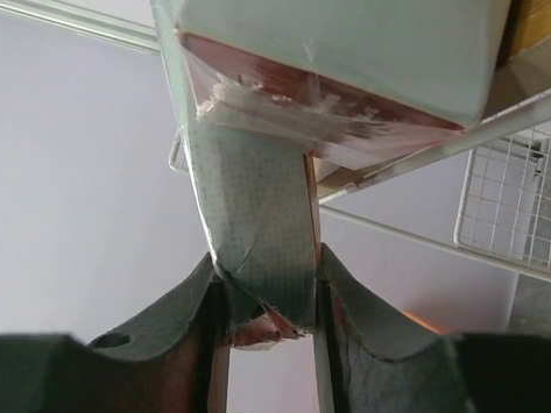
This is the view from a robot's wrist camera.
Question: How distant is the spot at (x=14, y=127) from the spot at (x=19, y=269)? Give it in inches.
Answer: 8.7

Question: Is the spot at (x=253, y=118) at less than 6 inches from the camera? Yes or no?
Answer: Yes.

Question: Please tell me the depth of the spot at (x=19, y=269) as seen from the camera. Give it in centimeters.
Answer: 70.4

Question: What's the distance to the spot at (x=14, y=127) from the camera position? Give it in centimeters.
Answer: 70.0

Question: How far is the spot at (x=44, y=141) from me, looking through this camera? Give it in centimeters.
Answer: 70.5

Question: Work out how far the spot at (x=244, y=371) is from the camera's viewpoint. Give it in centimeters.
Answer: 73.2

